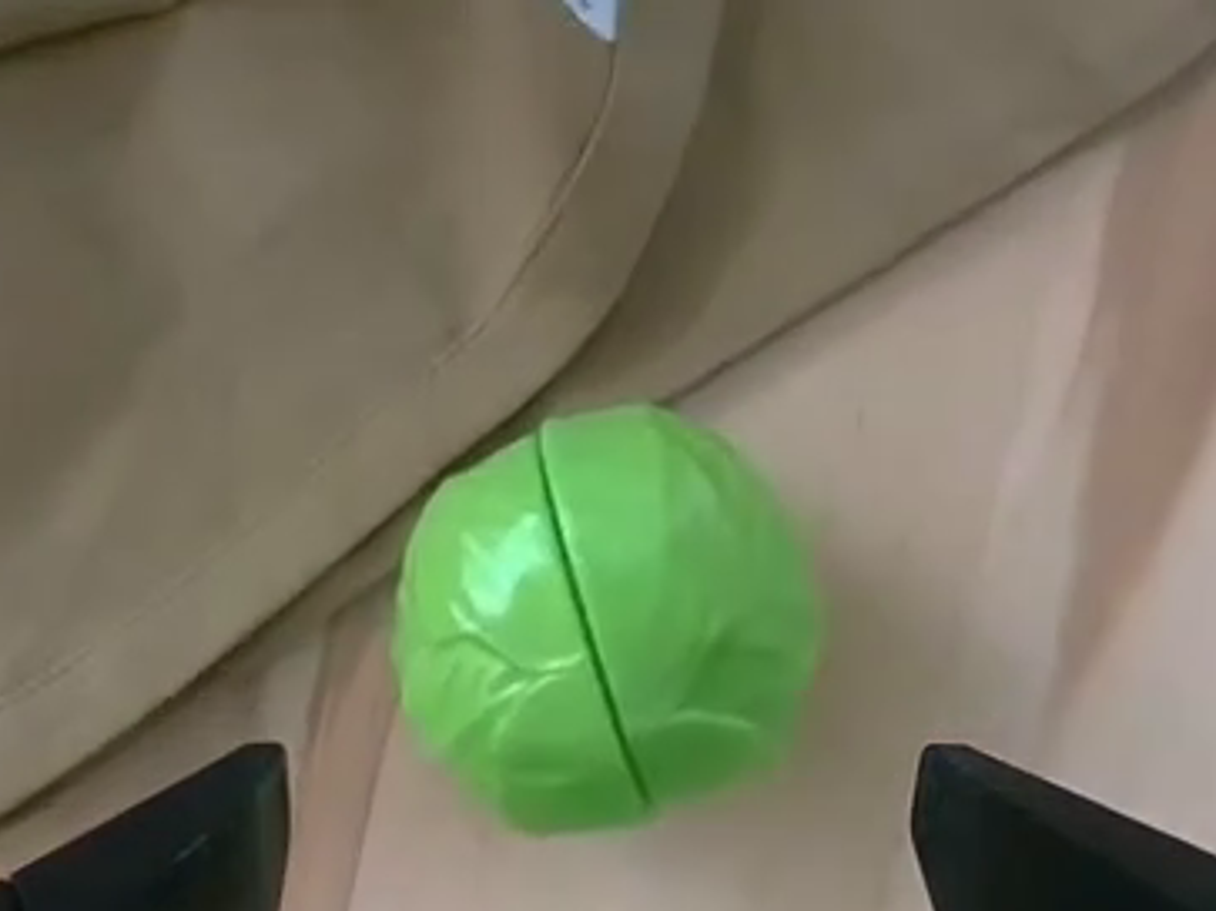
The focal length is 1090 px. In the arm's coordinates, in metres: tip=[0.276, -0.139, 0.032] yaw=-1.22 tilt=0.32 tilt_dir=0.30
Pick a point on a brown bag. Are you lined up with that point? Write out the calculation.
Brown bag: pixel (51, 370)
Going straight down, the gripper lands at: (614, 779)
Error right in the image ≈ -0.074 m
Error up in the image ≈ 0.051 m
Image right, in the arm's axes = (cos(yaw), sin(yaw)) = (cos(-1.22), sin(-1.22)) = (0.344, -0.939)
Image up, in the arm's axes = (-sin(yaw), cos(yaw)) = (0.939, 0.344)
Move = error right × image right + error up × image up = -0.074 × (0.344, -0.939) + 0.051 × (0.939, 0.344) = (0.022, 0.087) m
Target = tip + move = (0.276, -0.139) + (0.022, 0.087) = (0.298, -0.052) m
Length of the move = √(0.022² + 0.087²) = 0.090 m
Lined up (within 0.02 m)? 0.090 ≥ 0.02, so no
